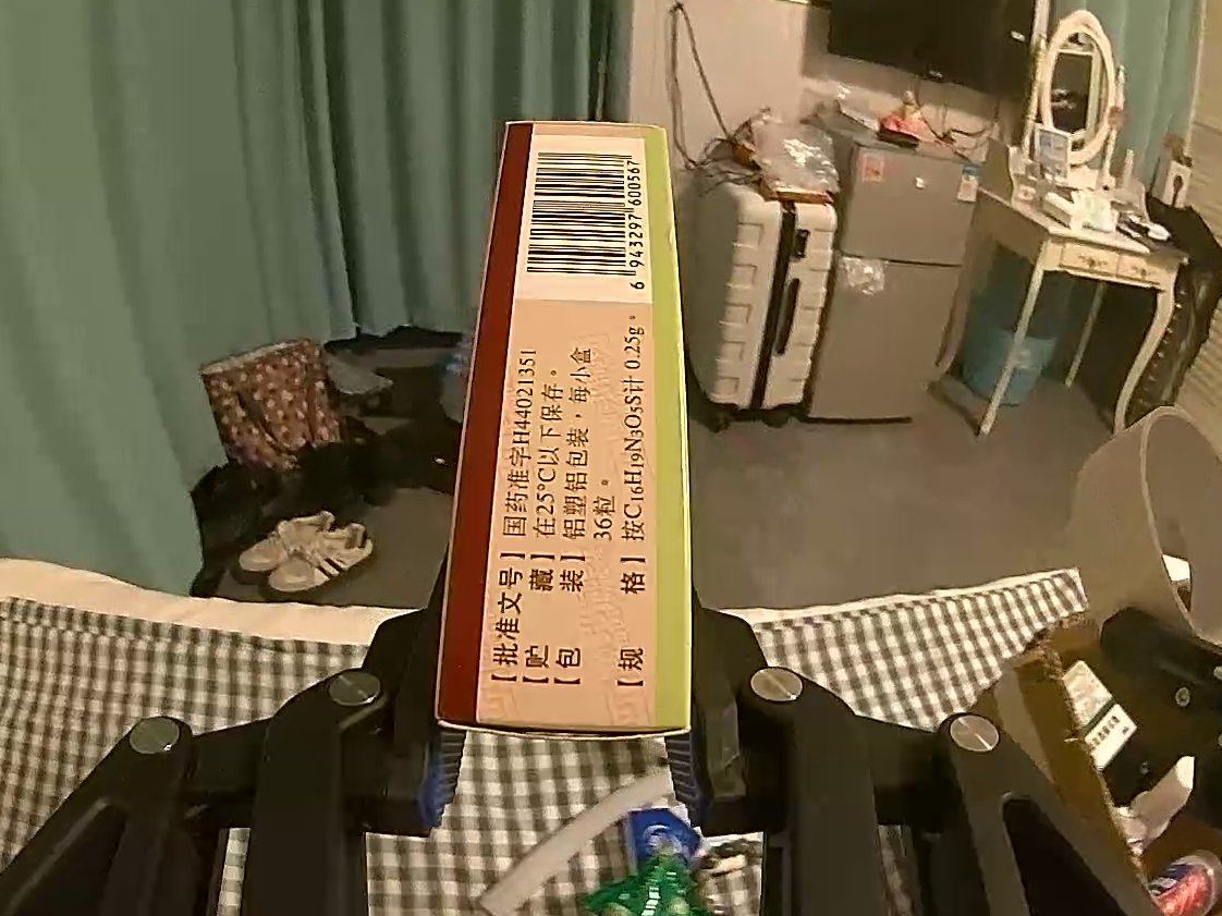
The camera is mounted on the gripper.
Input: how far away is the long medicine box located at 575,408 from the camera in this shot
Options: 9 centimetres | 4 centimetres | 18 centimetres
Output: 9 centimetres
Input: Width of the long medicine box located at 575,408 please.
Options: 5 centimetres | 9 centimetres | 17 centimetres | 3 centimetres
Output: 3 centimetres
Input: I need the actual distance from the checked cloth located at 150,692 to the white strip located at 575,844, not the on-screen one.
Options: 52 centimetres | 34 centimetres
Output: 34 centimetres
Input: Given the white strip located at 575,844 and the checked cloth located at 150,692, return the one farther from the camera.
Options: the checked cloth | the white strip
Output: the checked cloth
